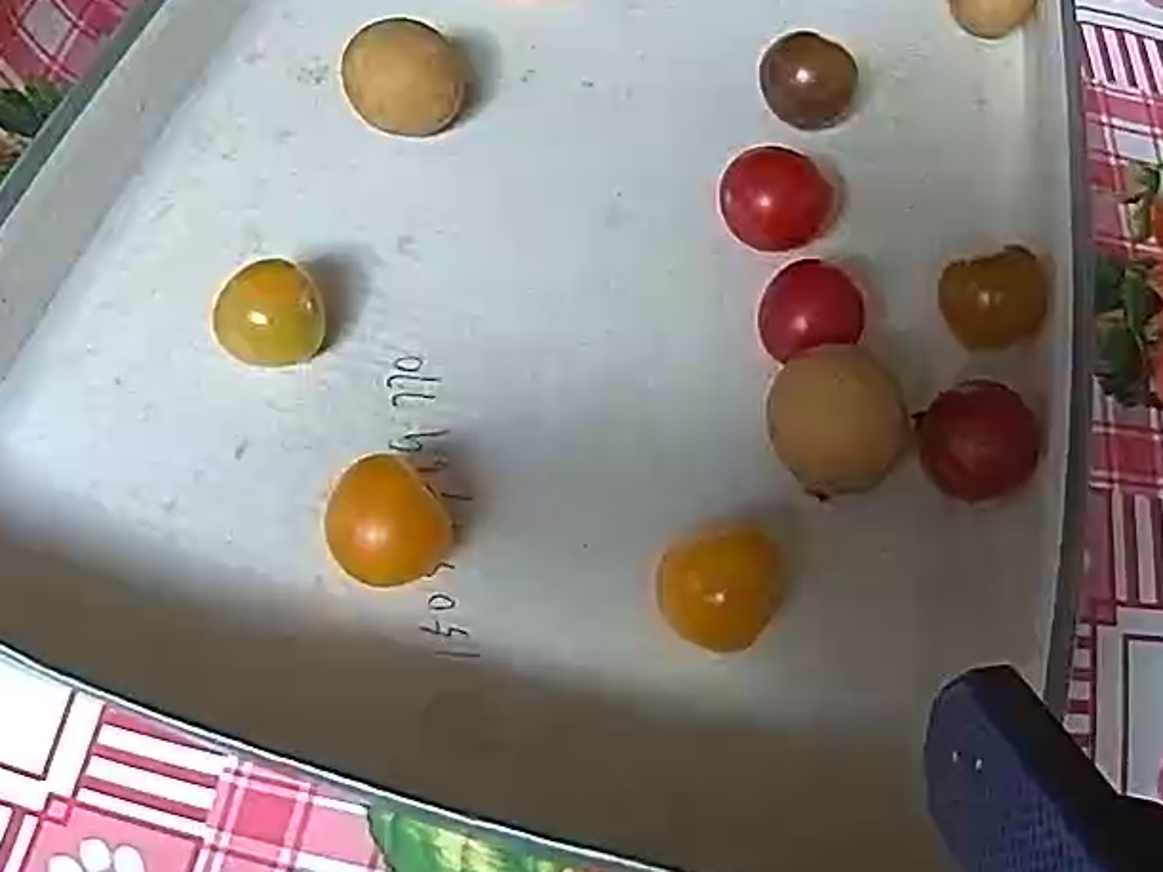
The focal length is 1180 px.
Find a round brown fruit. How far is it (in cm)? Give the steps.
Location: (404, 73)
Edges: (357, 32), (448, 122)
Size in pixels = √((448 − 357)² + (122 − 32)²) = 128 px
Physical size ≈ 2.8 cm
Distance from the camera = focal length × physical size ÷ size in pixels = 1180 × 2.8 ÷ 128 = 25.8 cm
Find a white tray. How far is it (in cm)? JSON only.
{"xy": [65, 476], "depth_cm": 22.4}
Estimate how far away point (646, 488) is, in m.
0.21
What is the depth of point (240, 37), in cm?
29.7
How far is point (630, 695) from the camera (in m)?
0.19
